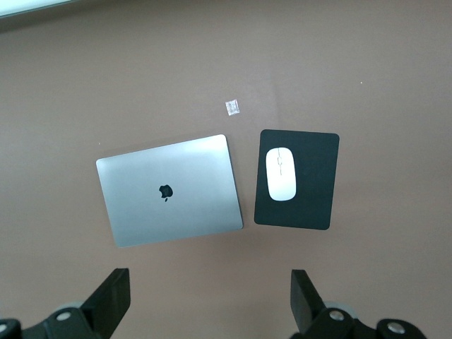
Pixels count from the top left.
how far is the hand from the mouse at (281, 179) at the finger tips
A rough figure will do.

Roughly 44 centimetres.

